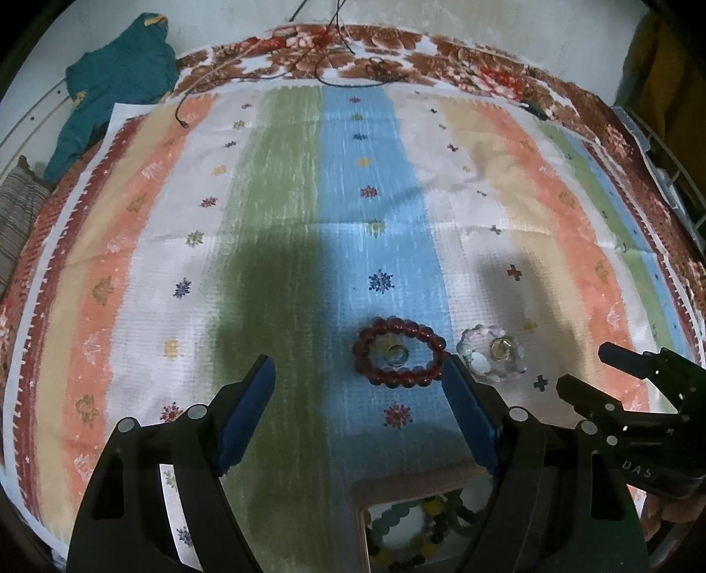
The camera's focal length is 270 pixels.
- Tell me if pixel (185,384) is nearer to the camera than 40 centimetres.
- yes
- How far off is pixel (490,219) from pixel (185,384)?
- around 35.1 centimetres
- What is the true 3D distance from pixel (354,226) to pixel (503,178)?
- around 24.0 centimetres
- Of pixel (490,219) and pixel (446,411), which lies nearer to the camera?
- pixel (446,411)
